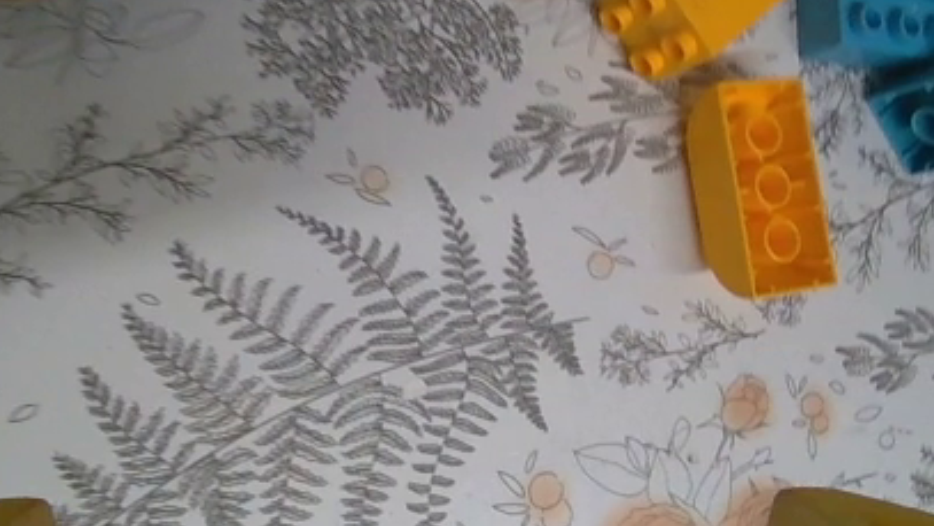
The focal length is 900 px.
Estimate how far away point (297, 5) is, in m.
0.247
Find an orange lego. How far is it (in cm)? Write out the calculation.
Pixel: (751, 152)
Edge pixels: (737, 83), (776, 295)
Size in pixels = √((776 − 737)² + (295 − 83)²) = 216 px
True size ≈ 6.4 cm
Depth = focal length × true size / size in pixels = 900 × 6.4 / 216 = 26.7 cm
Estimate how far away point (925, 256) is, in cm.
30.7
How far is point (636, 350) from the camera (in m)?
0.267
